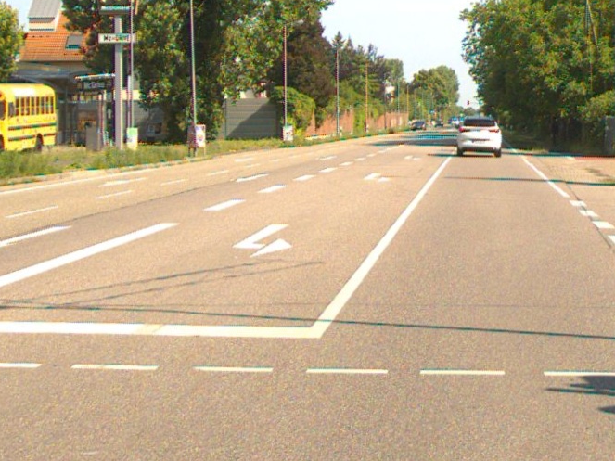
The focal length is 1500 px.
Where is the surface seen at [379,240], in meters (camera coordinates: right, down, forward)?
(0.91, 0.12, 18.70)

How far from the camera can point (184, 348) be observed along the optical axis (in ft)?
33.2

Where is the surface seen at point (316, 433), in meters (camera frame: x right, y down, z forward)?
(0.05, 0.93, 7.39)

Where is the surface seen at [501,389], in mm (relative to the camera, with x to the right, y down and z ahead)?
(1101, 860, 8513)

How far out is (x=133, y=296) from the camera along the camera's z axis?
42.7 ft

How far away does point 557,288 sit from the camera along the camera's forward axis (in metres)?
13.4

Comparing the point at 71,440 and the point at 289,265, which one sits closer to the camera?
the point at 71,440

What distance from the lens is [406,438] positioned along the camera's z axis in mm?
7301

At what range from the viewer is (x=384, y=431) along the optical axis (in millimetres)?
7471

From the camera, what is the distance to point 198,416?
7.91 meters

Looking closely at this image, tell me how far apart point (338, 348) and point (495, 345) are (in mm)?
1069

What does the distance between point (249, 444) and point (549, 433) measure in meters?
1.46

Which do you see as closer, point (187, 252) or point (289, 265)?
point (289, 265)

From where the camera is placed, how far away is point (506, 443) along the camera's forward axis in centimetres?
704

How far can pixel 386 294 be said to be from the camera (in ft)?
42.9

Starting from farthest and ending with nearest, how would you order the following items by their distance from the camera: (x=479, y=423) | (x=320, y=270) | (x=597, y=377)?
(x=320, y=270) → (x=597, y=377) → (x=479, y=423)

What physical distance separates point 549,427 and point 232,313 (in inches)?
187

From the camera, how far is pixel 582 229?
2033 centimetres

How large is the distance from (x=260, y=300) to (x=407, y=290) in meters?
1.43

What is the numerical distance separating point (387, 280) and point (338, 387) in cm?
566

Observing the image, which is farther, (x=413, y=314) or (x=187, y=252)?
(x=187, y=252)

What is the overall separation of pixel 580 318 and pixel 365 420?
4055 mm

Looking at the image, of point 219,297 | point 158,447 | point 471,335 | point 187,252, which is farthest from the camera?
point 187,252
